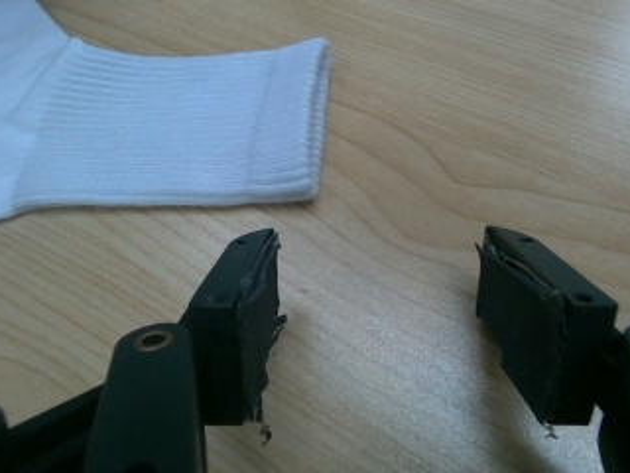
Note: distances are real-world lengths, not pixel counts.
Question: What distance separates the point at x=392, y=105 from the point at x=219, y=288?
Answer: approximately 106 mm

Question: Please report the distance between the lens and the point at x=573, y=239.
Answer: approximately 114 mm

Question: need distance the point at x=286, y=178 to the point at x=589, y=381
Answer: approximately 94 mm

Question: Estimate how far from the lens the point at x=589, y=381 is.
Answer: approximately 65 mm

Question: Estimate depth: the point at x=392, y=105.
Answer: approximately 151 mm

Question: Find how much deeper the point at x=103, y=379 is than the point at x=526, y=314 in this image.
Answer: approximately 42 mm

